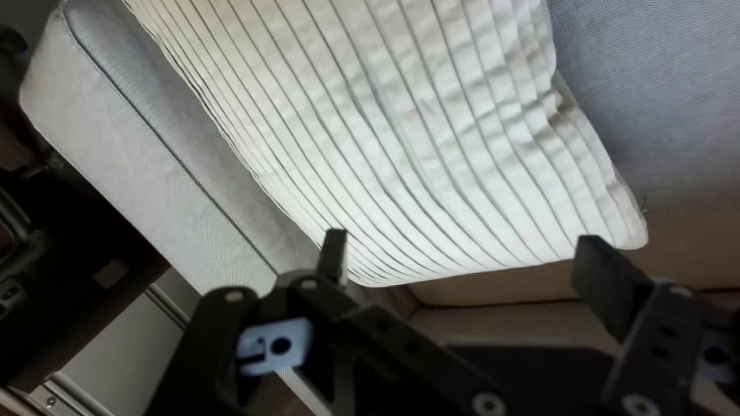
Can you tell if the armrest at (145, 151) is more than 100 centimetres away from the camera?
No
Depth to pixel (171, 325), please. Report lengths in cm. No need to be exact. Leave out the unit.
126
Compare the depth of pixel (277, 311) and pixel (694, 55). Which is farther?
pixel (694, 55)
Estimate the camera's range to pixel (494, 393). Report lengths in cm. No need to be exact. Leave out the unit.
7
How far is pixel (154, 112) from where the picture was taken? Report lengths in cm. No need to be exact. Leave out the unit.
44
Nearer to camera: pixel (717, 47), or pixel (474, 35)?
pixel (474, 35)
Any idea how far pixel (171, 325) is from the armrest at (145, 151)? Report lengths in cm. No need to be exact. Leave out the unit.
95
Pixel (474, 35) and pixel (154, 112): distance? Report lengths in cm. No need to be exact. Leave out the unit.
36
